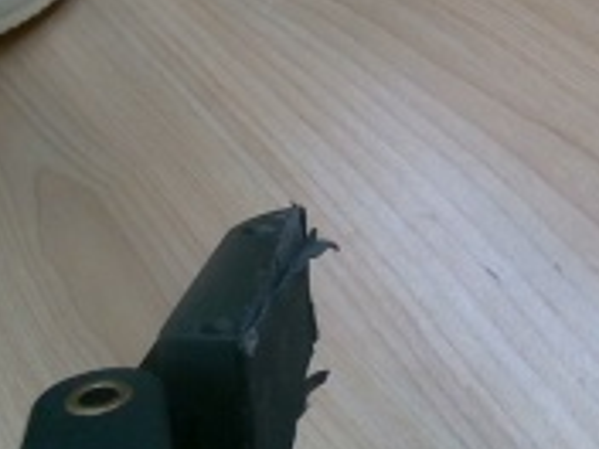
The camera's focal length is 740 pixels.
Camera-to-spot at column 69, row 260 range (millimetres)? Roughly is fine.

234 mm

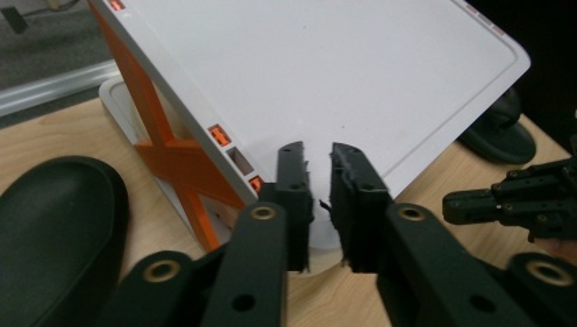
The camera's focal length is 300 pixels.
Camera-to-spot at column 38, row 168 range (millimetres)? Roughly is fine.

230 mm

